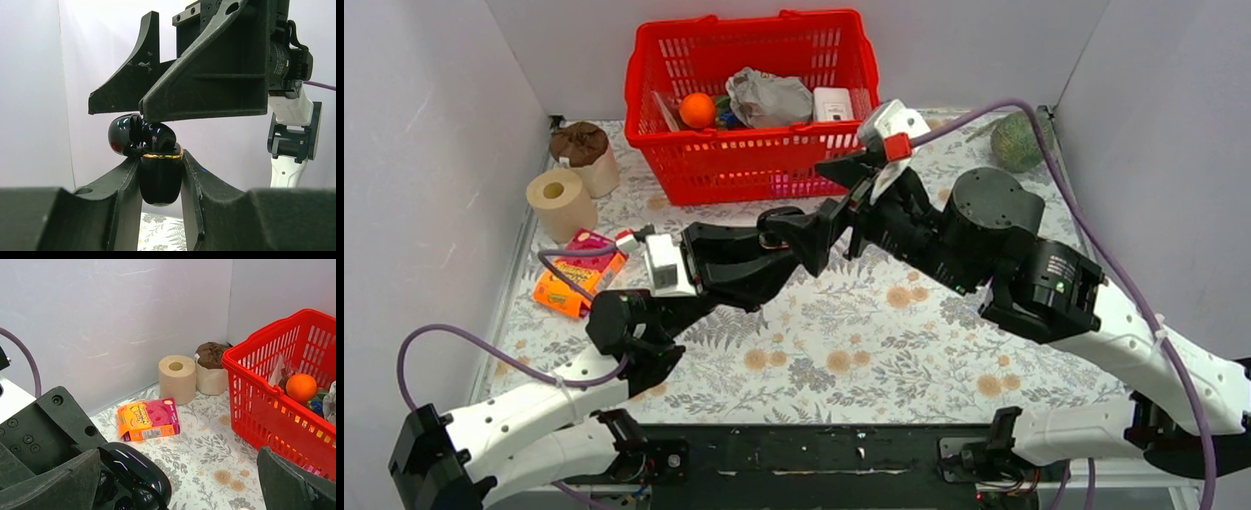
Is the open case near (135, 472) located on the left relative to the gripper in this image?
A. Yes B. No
A

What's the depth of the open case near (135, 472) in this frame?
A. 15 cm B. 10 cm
A

